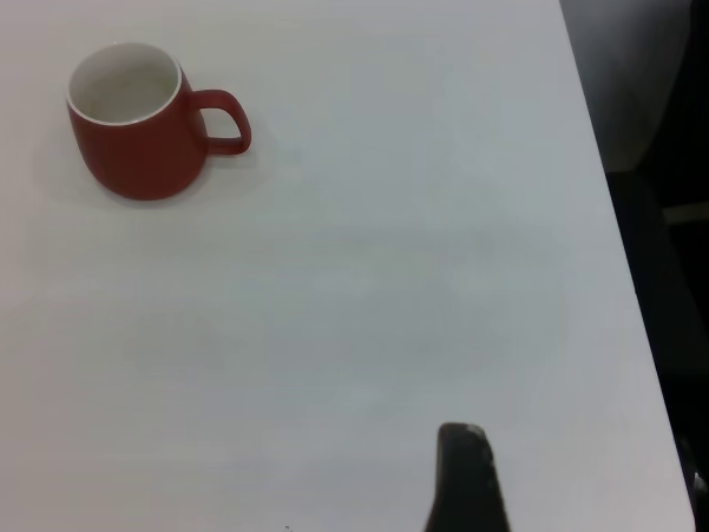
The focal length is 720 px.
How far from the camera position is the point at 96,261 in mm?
532

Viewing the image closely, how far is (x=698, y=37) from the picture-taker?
793 mm

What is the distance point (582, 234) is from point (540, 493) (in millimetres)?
205

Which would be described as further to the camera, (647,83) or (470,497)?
(647,83)

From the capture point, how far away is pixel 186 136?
1.761 ft

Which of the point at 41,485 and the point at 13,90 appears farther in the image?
the point at 13,90

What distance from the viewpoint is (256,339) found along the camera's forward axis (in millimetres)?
506

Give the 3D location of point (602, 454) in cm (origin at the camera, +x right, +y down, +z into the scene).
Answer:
(16.2, 12.4, 47.4)

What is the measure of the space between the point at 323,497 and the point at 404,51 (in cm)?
39.9

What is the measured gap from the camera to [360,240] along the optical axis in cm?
55.0

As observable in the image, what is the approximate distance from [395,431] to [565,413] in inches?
4.56

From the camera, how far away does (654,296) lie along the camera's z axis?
64.7cm

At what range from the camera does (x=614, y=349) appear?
0.511 metres

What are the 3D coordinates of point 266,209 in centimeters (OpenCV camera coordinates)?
(-6.9, -4.4, 56.1)

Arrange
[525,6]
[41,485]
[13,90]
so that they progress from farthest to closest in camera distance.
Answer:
[525,6], [13,90], [41,485]

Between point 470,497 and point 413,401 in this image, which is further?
point 413,401

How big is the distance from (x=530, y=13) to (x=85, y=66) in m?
0.400

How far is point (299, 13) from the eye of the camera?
2.200ft

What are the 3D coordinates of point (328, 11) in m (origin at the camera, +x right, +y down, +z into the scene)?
(-0.024, -0.237, 0.674)

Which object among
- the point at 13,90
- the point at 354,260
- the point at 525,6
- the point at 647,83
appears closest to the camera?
the point at 354,260

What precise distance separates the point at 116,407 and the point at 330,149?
263 mm

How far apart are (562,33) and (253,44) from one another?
28.2 cm

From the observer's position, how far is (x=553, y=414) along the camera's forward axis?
486mm
